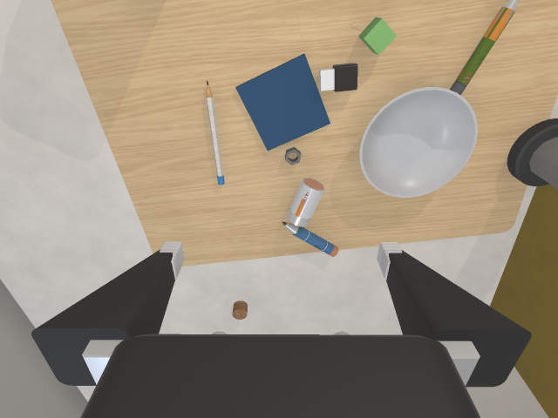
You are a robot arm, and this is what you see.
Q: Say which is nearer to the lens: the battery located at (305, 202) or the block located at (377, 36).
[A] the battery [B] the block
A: [B]
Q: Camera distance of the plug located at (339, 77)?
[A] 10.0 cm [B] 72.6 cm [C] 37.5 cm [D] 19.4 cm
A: [C]
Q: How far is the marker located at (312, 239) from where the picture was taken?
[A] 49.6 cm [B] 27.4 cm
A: [A]
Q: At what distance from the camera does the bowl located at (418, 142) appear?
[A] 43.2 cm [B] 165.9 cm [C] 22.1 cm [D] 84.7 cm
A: [A]
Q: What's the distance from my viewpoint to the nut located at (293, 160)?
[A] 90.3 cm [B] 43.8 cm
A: [B]
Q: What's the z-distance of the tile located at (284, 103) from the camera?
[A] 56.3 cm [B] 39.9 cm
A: [B]
